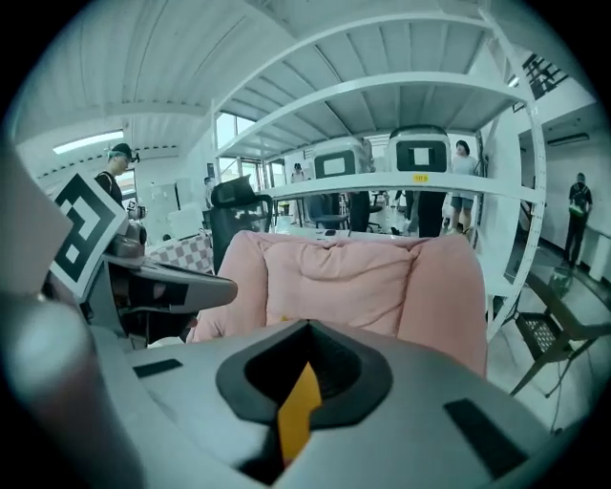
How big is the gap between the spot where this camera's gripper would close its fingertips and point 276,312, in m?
0.301

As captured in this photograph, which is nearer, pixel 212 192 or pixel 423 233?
pixel 212 192

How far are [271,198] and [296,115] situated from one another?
47.1 cm

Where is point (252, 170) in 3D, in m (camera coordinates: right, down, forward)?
(-1.723, -2.503, 4.131)

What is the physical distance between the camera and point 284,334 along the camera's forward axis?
0.078 metres

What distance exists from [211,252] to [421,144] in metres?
1.696

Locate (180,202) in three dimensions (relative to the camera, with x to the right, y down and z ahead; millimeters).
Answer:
(-2951, -1072, 2676)

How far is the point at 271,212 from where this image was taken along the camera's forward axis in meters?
0.753

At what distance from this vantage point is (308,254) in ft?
1.108

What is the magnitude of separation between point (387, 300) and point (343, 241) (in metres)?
0.168

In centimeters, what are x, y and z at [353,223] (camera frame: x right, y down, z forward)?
(59.3, -31.7, 172.9)

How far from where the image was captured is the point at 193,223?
3.734ft

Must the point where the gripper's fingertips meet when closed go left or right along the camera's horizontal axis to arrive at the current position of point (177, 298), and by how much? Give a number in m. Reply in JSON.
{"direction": "left", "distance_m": 0.091}

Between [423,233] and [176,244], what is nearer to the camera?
[176,244]

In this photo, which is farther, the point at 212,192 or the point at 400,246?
the point at 212,192

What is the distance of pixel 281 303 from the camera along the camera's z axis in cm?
35.8

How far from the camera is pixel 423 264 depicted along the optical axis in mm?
247

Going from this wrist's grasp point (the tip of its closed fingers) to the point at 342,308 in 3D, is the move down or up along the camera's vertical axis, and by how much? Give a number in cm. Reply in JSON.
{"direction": "down", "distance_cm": 7.9}

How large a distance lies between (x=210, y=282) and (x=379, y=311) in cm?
30.4

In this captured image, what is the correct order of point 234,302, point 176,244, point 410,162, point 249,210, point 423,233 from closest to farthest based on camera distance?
point 234,302 → point 410,162 → point 249,210 → point 176,244 → point 423,233

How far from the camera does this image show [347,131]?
0.818m

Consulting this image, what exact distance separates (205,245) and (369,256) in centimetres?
139.6

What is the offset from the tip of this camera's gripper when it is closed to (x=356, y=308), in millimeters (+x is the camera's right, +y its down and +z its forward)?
(114, 76, 177)

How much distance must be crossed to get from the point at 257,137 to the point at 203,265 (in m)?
1.169

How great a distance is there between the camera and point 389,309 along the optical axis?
0.267 metres

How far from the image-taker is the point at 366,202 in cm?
163.5

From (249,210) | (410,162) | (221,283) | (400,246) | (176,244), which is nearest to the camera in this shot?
(221,283)
